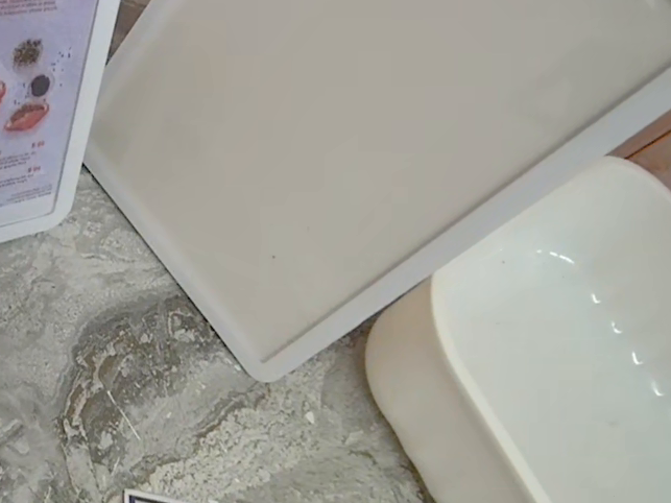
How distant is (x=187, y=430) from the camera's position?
331 millimetres

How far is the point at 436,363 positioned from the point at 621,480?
0.197 m

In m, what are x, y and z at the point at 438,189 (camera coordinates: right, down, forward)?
(0.035, -0.021, 0.312)

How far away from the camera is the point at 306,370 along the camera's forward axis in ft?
1.281

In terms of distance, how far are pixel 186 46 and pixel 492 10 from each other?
11.9cm

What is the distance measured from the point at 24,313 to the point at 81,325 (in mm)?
29

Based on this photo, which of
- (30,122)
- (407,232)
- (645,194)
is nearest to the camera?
(30,122)

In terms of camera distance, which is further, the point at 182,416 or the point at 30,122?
the point at 182,416

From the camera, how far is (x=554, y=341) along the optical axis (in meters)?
0.511

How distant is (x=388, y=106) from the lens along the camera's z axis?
0.307 metres

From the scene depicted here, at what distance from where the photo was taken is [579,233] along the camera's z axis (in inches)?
20.92

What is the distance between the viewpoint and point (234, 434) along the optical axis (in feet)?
1.134

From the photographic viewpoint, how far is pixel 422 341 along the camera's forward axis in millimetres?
361

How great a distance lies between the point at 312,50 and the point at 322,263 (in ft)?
0.281

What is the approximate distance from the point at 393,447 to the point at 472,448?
0.056 metres

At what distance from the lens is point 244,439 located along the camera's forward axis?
34.9cm

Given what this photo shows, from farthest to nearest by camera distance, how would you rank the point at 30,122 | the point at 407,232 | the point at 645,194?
the point at 645,194
the point at 407,232
the point at 30,122

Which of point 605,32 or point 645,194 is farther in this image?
point 645,194

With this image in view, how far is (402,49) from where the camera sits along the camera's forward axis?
0.982 ft

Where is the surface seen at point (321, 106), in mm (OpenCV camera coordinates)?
(-9, -55, 314)

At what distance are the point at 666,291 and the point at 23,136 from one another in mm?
412

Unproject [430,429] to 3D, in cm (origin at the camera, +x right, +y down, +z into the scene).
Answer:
(4.2, 8.2, 37.4)
